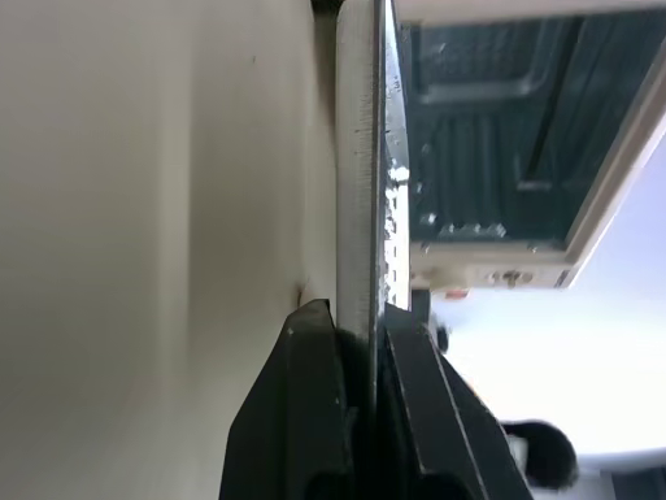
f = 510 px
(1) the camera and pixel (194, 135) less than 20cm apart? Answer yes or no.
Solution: Yes.
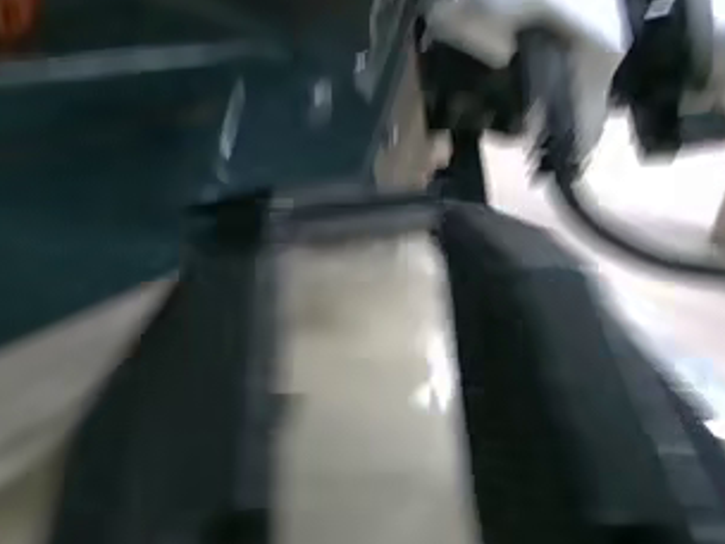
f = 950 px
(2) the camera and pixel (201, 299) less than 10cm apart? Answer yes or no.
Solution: Yes.
